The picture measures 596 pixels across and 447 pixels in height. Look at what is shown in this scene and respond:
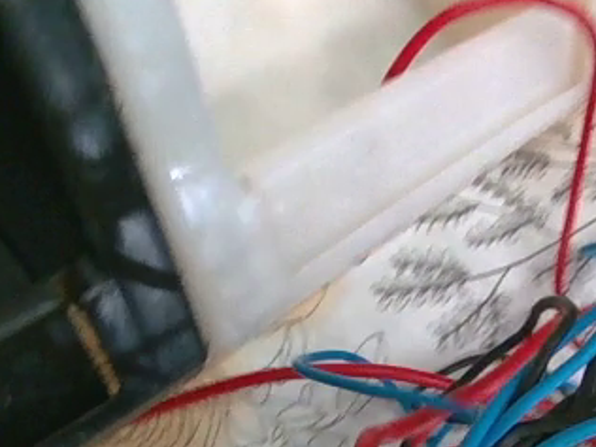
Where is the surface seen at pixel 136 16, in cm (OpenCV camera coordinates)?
(-1.9, -2.4, 9.3)

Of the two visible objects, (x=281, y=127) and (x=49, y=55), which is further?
(x=281, y=127)

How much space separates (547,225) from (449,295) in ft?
0.12

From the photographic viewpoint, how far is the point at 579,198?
0.633 feet

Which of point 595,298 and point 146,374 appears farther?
point 595,298

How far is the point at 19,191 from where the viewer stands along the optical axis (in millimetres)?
117

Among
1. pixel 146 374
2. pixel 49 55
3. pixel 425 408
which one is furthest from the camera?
pixel 425 408

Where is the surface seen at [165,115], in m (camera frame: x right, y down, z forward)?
(-0.017, -0.014, 0.100)

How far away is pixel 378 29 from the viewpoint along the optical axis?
0.642 feet

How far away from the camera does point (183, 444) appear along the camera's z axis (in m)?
0.14

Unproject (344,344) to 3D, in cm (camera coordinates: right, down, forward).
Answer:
(1.0, 2.6, 16.0)

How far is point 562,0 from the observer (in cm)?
15.5

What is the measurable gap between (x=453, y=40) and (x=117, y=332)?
12.6 centimetres

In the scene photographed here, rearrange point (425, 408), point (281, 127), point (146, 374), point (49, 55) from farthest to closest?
1. point (281, 127)
2. point (425, 408)
3. point (146, 374)
4. point (49, 55)

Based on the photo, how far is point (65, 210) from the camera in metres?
0.10

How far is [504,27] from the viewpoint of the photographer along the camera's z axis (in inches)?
5.85

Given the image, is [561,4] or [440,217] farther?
[440,217]

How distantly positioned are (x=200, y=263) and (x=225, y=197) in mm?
10

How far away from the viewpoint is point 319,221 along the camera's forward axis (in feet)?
0.42

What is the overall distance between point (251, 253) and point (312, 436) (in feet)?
0.17

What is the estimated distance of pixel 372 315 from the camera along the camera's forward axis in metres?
0.17
